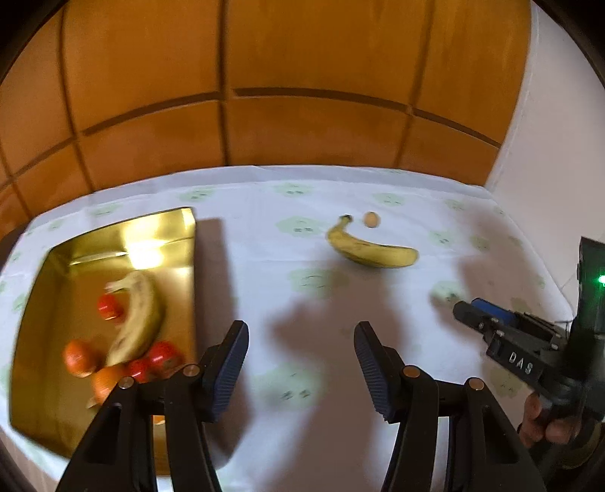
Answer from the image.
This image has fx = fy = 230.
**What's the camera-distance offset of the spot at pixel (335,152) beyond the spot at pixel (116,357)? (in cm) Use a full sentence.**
From the viewpoint, the spot at pixel (335,152) is farther than the spot at pixel (116,357) by approximately 30.6 centimeters.

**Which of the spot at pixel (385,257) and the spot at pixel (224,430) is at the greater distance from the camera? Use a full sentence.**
Checking the spot at pixel (385,257) against the spot at pixel (224,430), the farther from the camera turns out to be the spot at pixel (385,257).

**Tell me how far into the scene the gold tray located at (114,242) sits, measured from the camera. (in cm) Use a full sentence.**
The depth of the gold tray located at (114,242) is 24.6 centimeters.

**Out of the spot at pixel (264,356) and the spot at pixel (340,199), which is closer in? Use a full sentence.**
In this photo, of the spot at pixel (264,356) and the spot at pixel (340,199), the one closer to the camera is the spot at pixel (264,356).

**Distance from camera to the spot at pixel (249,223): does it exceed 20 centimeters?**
Yes.

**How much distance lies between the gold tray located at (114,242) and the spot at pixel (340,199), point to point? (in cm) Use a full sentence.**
Between the gold tray located at (114,242) and the spot at pixel (340,199), the distance is 36.5 centimeters.

